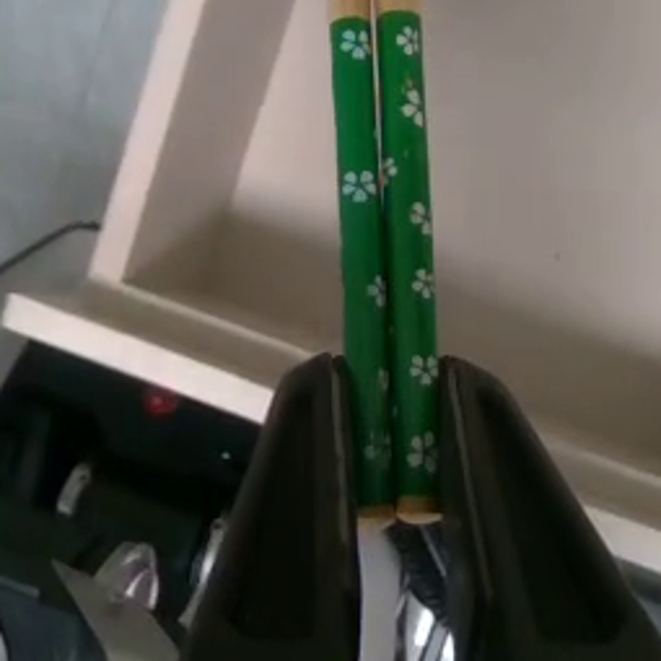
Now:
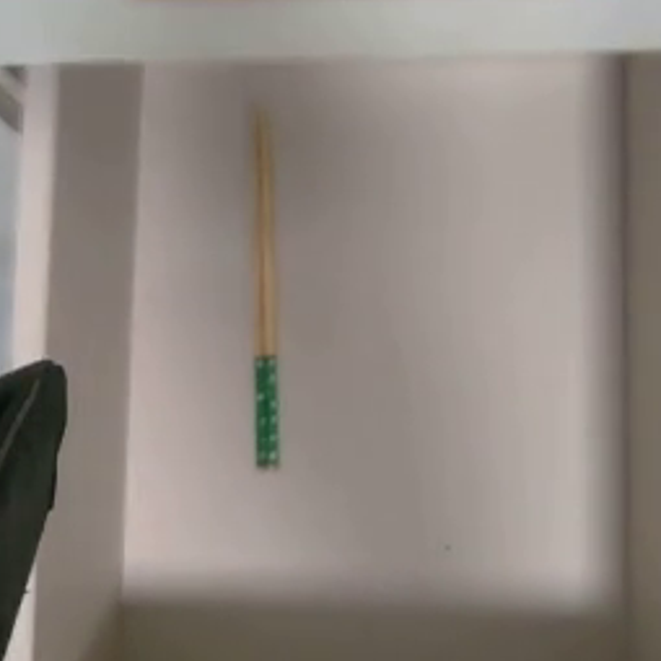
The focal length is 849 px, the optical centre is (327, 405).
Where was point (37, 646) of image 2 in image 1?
[155, 189]
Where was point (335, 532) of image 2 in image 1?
[452, 208]
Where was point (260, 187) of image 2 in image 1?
out of view
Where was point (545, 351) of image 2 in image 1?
out of view
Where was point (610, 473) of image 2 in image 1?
out of view
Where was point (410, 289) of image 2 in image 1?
out of view
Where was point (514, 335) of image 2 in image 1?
out of view
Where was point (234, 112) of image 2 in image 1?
out of view
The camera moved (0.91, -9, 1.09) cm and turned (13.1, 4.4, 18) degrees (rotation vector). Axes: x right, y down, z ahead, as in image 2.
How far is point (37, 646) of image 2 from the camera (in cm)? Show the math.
Same point in image 1: (155, 189)
Lens distortion: small
Without the rotation = (155, 189) rotated by (-13.1, -4.4, -18) degrees = (63, 455)
Parallax in y = 455 − 646 = -191 px
Pixels from centre = 455 − 405 = 50 px
Depth = (focal length × move down − pixels from centre × move ahead) ÷ parallax = (849 × (-9) − 50 × 1.09) ÷ (-191) = (-7641 − 54.5) ÷ (-191) = -7695.5 ÷ (-191) = 40.3 cm
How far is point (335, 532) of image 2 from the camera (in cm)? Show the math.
Same point in image 1: (452, 208)
Lens distortion: small
Without the rotation = (452, 208) rotated by (-13.1, -4.4, -18) degrees = (349, 385)
Parallax in y = 385 − 532 = -147 px
Pixels from centre = 385 − 405 = -20 px
Depth = (focal length × move down − pixels from centre × move ahead) ÷ parallax = (849 × (-9) − (-20) × 1.09) ÷ (-147) = (-7641 − (-21.8)) ÷ (-147) = -7619.2 ÷ (-147) = 51.8 cm
